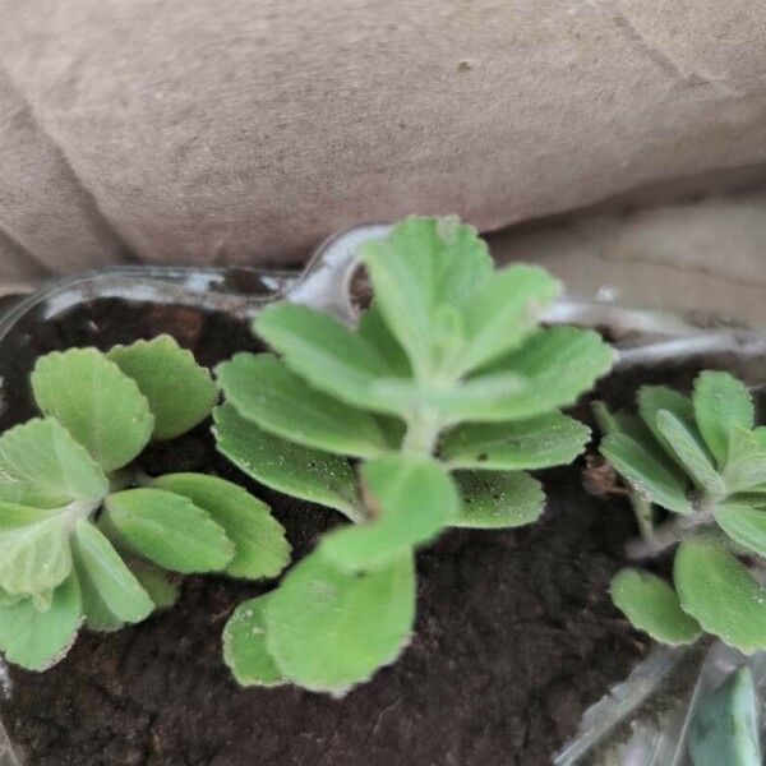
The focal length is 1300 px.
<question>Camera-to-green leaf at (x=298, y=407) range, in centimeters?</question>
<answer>28.8cm</answer>
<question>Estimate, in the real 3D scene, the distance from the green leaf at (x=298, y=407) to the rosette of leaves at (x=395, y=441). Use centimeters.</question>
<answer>2.5cm</answer>
